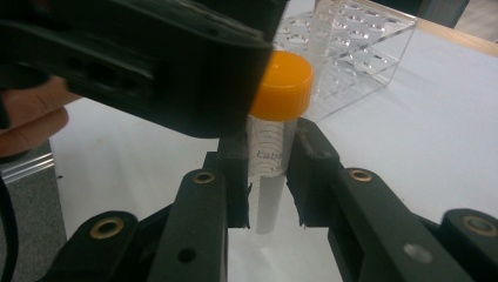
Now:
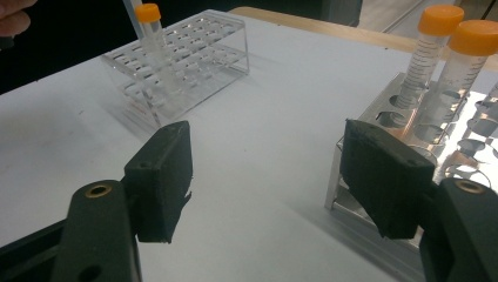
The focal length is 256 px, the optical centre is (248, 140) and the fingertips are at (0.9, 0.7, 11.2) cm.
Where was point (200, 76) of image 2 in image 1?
[341, 82]
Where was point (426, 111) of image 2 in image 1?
out of view
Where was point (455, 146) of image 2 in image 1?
out of view
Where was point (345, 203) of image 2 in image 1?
out of view
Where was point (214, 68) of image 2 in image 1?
[359, 74]
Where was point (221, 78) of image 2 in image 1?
[359, 87]
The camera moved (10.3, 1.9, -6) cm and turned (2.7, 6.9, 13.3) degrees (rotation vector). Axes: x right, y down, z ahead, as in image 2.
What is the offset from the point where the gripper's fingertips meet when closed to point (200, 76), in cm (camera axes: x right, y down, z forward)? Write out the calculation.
Same point in image 1: (341, 82)
Lens distortion: small
Corrected for the turn = (341, 82) rotated by (-2.7, -6.9, -13.3) degrees = (293, 81)
Disparity in x = 293 − 200 = 93 px
Pixels from centre = 293 − 248 = 45 px
Depth = (focal length × move right − pixels from centre × move ahead) / disparity = (256 × 10.3 − 45 × (-6)) / 93 = (2636.8 − (-270)) / 93 = 2906.8 / 93 = 31.3 cm
Right of the camera = (x − centre x) × depth / focal length = (200 − 248) × 31.3 / 256 = -5.9 cm
Down from the camera = (y − centre y) × depth / focal length = (76 − 140) × 31.3 / 256 = -7.8 cm
Offset = (right, down, depth) − fingertips = (-5.9, -7.8, 31.3) − (0.9, 0.7, 11.2) = (-6.8, -8.5, 20.1) cm
Is that point where the fingertips would close? no
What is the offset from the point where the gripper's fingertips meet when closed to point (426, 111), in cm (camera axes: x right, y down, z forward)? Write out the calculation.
Same point in image 1: out of view, so can't triangulate
Depth ≈ 16.8 cm
Right of the camera ≈ 11.8 cm
Down from the camera ≈ -2.0 cm
Offset = (right, down, depth) − fingertips = (11.8, -2.0, 16.8) − (0.9, 0.7, 11.2) = (10.9, -2.7, 5.6) cm
Is that point where the fingertips would close? no
